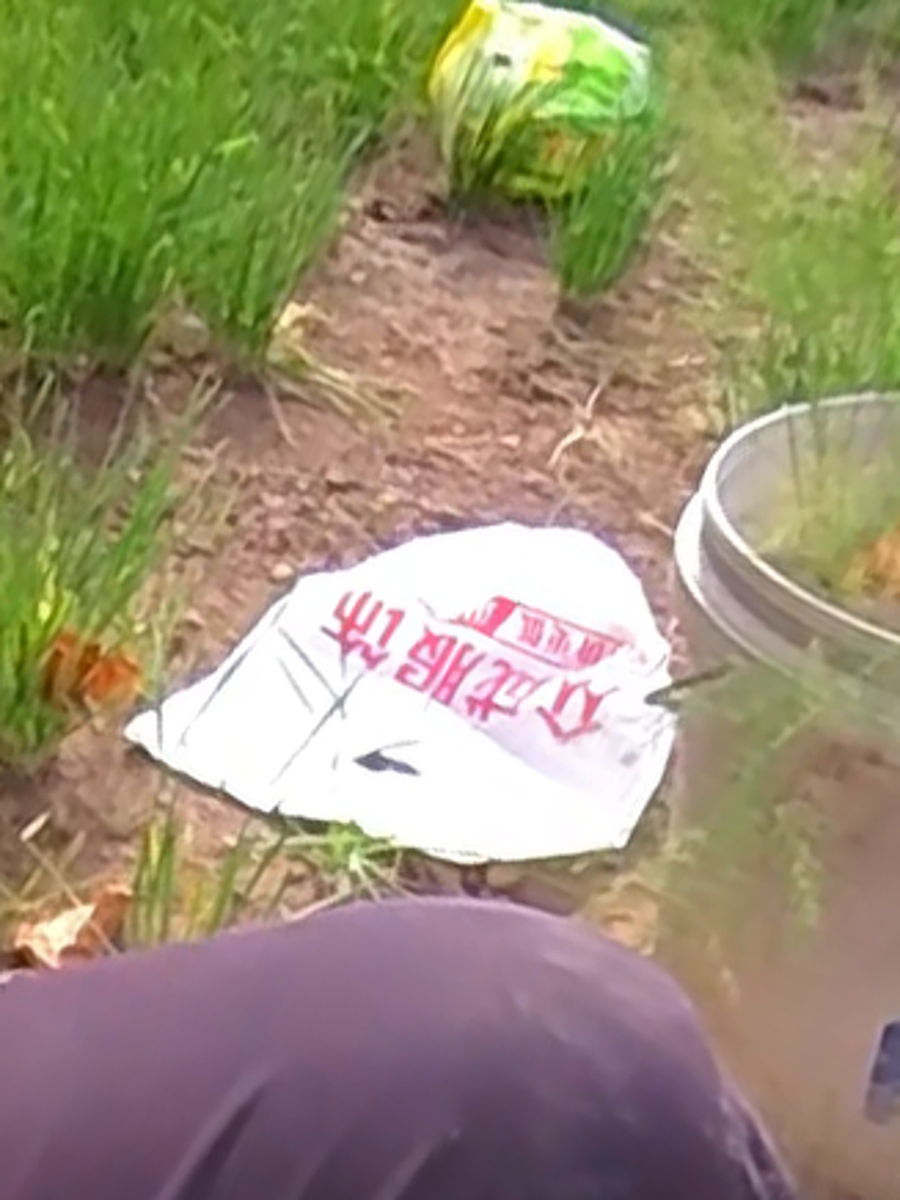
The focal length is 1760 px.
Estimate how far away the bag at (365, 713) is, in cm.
130.0
